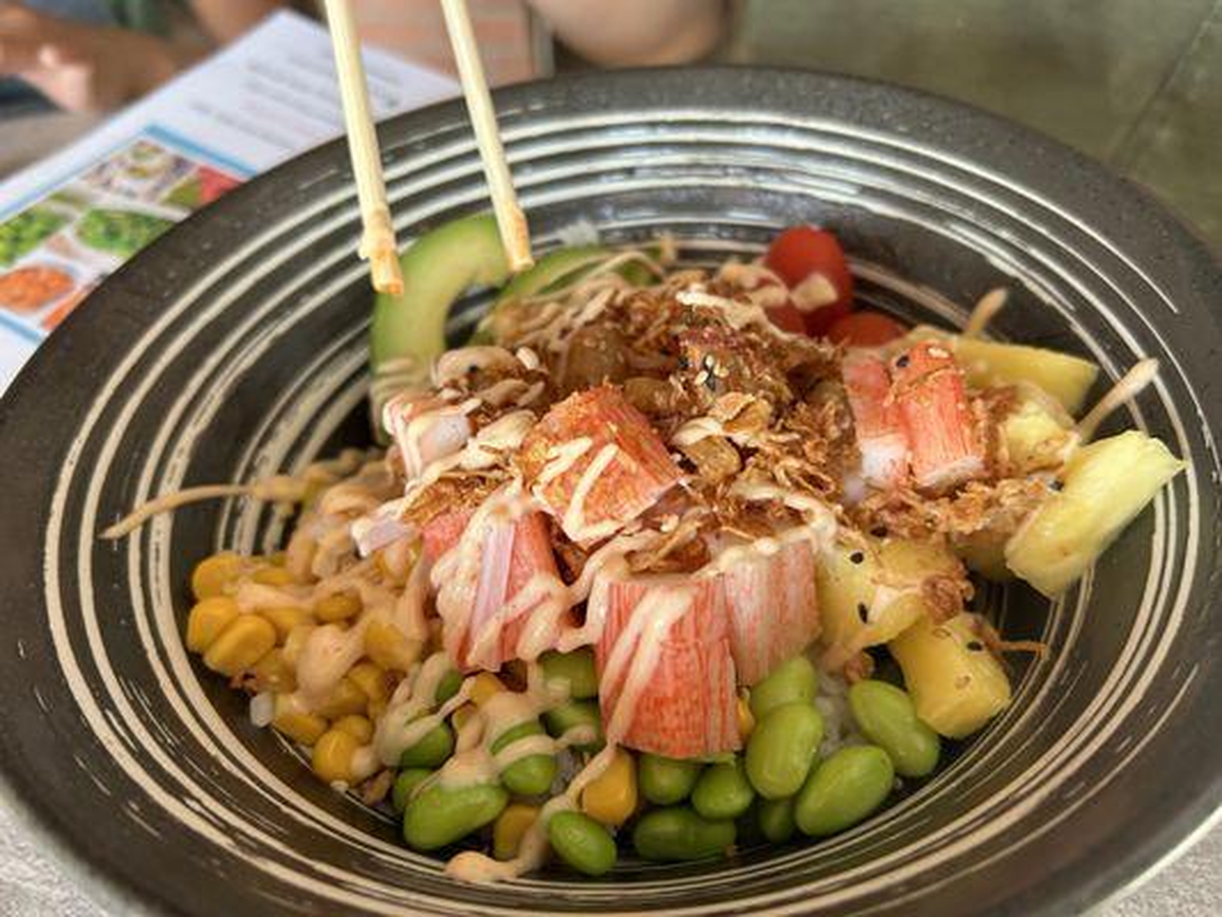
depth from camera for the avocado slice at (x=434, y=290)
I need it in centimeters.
34.2cm
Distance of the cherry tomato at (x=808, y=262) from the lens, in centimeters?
34.5cm
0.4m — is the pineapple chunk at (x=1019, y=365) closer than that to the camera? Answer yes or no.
yes
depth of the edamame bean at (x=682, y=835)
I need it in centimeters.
28.3cm
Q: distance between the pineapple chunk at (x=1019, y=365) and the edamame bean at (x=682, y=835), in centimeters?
9.6cm
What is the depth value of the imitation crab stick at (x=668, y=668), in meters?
0.281m
